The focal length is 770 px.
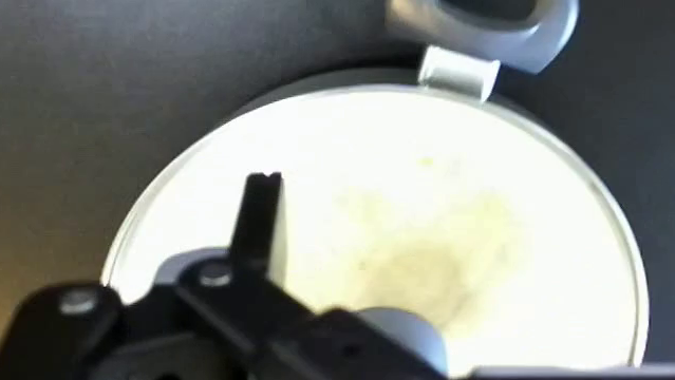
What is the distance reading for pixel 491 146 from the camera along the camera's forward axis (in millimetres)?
377

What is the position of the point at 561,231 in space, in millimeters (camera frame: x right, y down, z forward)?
(111, 20, 383)

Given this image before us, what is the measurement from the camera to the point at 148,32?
15.64 inches

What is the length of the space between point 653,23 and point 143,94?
0.270 m

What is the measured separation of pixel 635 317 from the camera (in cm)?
38.2

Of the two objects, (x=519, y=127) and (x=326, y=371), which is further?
(x=519, y=127)

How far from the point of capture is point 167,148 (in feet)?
1.385

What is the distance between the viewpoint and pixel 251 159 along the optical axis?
37.4 cm

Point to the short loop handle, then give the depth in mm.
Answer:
[481, 41], 331 mm

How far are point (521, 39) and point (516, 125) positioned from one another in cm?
5.3

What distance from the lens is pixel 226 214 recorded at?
38.9 centimetres

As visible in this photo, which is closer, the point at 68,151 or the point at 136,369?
the point at 136,369

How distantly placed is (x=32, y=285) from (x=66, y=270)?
23mm

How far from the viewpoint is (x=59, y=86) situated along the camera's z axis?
40.9cm

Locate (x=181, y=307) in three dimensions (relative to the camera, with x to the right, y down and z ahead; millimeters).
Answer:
(-23, 17, 114)

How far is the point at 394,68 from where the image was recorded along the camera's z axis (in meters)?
0.403

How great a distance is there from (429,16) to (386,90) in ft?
0.157

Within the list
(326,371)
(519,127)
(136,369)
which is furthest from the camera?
(519,127)
